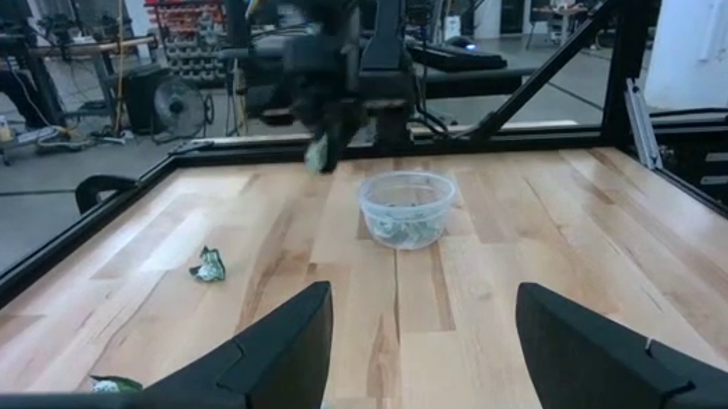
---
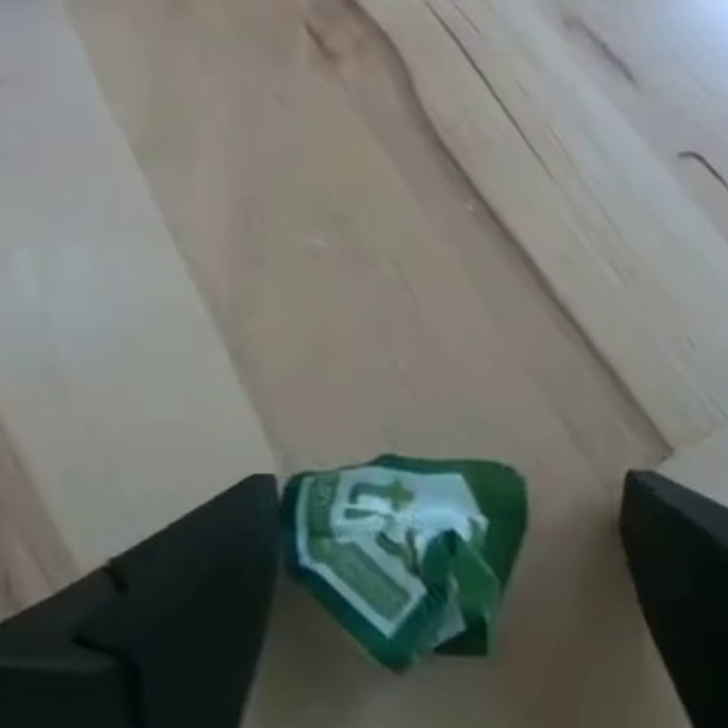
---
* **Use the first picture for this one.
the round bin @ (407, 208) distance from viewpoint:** 44.0 centimetres.
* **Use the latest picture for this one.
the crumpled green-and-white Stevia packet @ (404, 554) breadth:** 2.9 centimetres.
